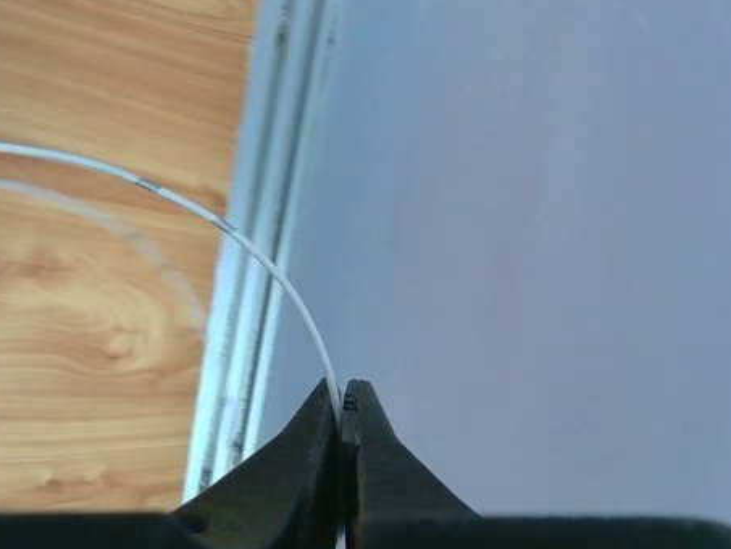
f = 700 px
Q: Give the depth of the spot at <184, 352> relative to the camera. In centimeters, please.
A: 41.7
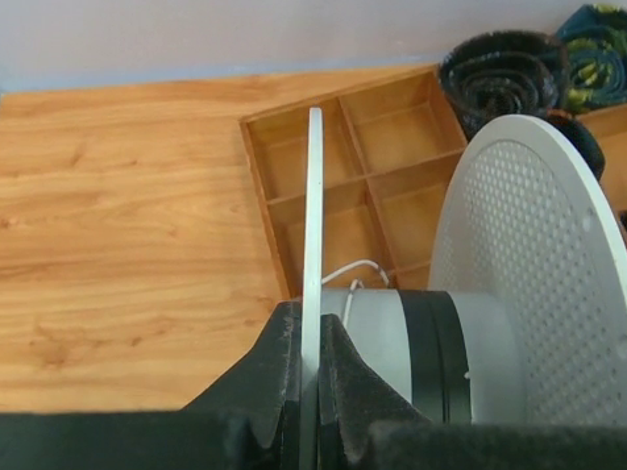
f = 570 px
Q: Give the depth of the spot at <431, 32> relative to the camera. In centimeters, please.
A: 52.7
